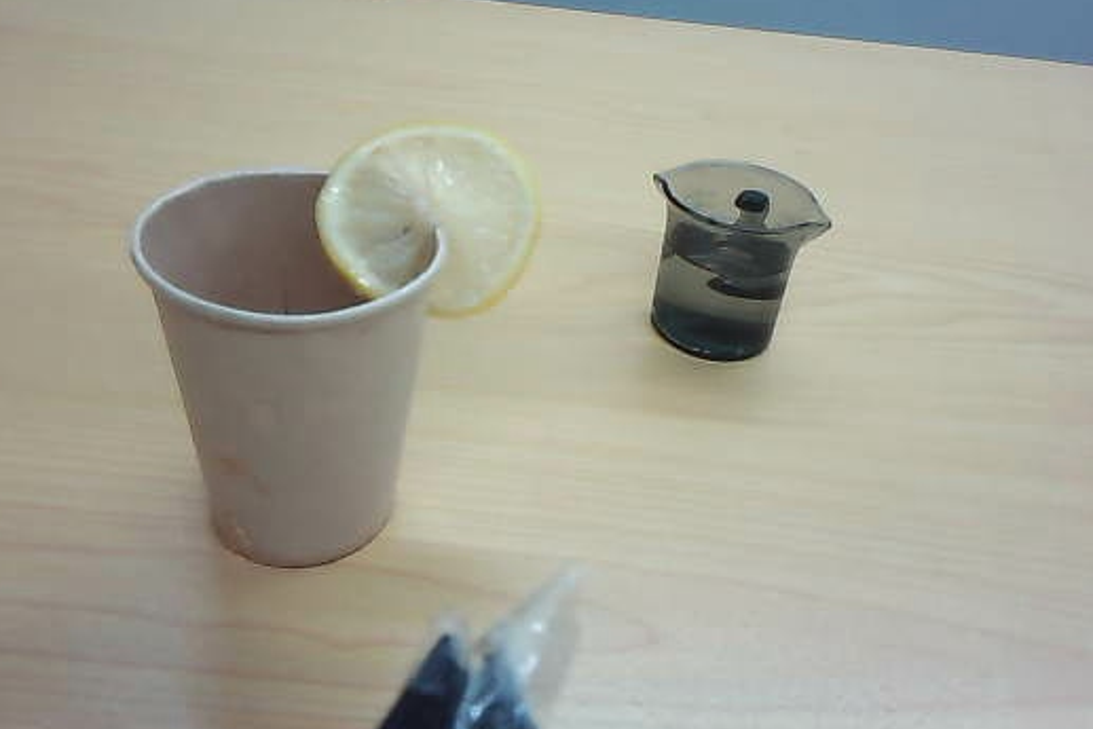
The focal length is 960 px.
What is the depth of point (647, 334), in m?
0.385
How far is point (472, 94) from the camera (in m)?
0.581
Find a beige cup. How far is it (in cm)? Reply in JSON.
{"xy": [294, 368], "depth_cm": 22.1}
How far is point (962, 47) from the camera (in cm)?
75.2
